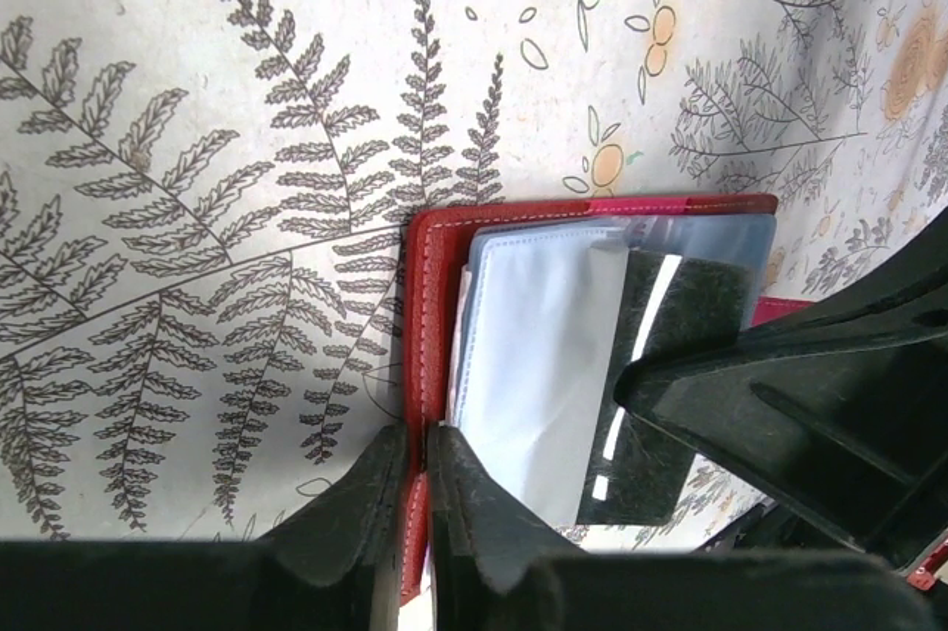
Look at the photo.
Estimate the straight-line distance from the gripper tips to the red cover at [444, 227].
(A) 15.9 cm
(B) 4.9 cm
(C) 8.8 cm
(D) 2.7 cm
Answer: (B) 4.9 cm
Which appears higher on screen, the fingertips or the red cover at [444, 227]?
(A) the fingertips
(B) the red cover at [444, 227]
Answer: (B) the red cover at [444, 227]
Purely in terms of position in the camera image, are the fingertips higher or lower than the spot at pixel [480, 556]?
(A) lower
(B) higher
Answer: (B) higher
